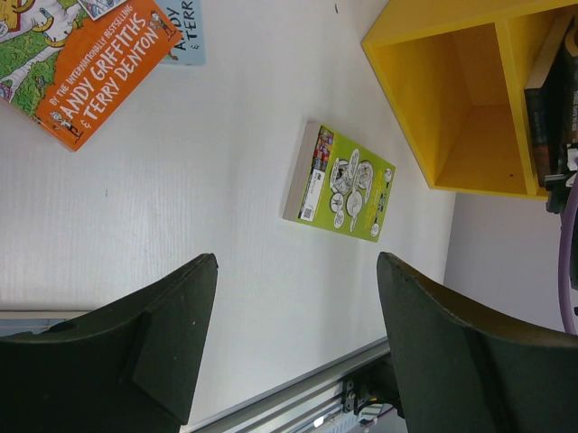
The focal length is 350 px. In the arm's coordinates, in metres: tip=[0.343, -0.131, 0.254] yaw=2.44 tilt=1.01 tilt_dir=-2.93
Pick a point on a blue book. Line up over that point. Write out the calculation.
Blue book: at (183, 13)
Going straight down, the gripper lands at: (117, 213)
Error right in the image ≈ 0.060 m
Error up in the image ≈ 0.180 m
Image right, in the arm's axes = (cos(yaw), sin(yaw)) = (cos(2.44), sin(2.44)) = (-0.764, 0.645)
Image up, in the arm's axes = (-sin(yaw), cos(yaw)) = (-0.645, -0.764)
Move = error right * image right + error up * image up = 0.060 * (-0.764, 0.645) + 0.180 * (-0.645, -0.764) = (-0.162, -0.099) m
New position = tip + move = (0.343, -0.131) + (-0.162, -0.099) = (0.181, -0.230) m
Distance to move = sqrt((-0.162)^2 + (-0.099)^2) = 0.190 m
Lined up before the move (within 0.02 m)? 0.190 >= 0.02, so no
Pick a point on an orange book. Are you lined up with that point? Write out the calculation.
Orange book: at (75, 56)
Going straight down, the gripper lands at: (117, 213)
Error right in the image ≈ -0.035 m
Error up in the image ≈ 0.119 m
Image right, in the arm's axes = (cos(yaw), sin(yaw)) = (cos(2.44), sin(2.44)) = (-0.764, 0.645)
Image up, in the arm's axes = (-sin(yaw), cos(yaw)) = (-0.645, -0.764)
Move = error right * image right + error up * image up = -0.035 * (-0.764, 0.645) + 0.119 * (-0.645, -0.764) = (-0.050, -0.113) m
New position = tip + move = (0.343, -0.131) + (-0.050, -0.113) = (0.293, -0.244) m
Distance to move = sqrt((-0.050)^2 + (-0.113)^2) = 0.124 m
Lined up (within 0.02 m)? 0.124 >= 0.02, so no
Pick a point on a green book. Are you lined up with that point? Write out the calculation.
Green book: at (341, 182)
Going straight down, the gripper lands at: (117, 213)
Error right in the image ≈ 0.288 m
Error up in the image ≈ 0.019 m
Image right, in the arm's axes = (cos(yaw), sin(yaw)) = (cos(2.44), sin(2.44)) = (-0.764, 0.645)
Image up, in the arm's axes = (-sin(yaw), cos(yaw)) = (-0.645, -0.764)
Move = error right * image right + error up * image up = 0.288 * (-0.764, 0.645) + 0.019 * (-0.645, -0.764) = (-0.232, 0.171) m
New position = tip + move = (0.343, -0.131) + (-0.232, 0.171) = (0.111, 0.040) m
Distance to move = sqrt((-0.232)^2 + 0.171^2) = 0.288 m
Lined up (within 0.02 m)? 0.288 >= 0.02, so no
